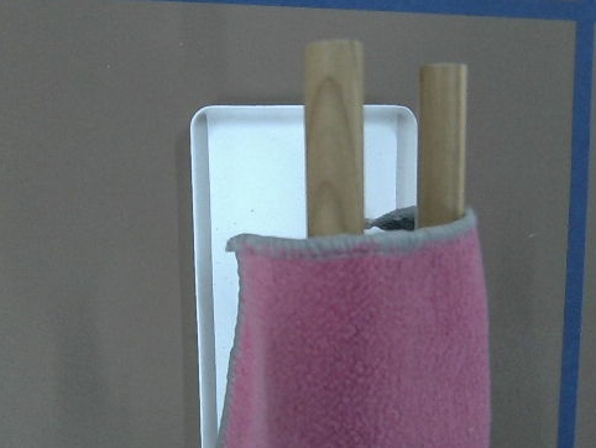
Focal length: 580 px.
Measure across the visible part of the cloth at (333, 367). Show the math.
Real size ~ 7.3 cm
Edges: (230, 367), (487, 367)
Size in the image = 487 - 230 = 257 px
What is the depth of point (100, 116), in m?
0.260
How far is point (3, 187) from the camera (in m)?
0.257
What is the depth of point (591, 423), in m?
0.311
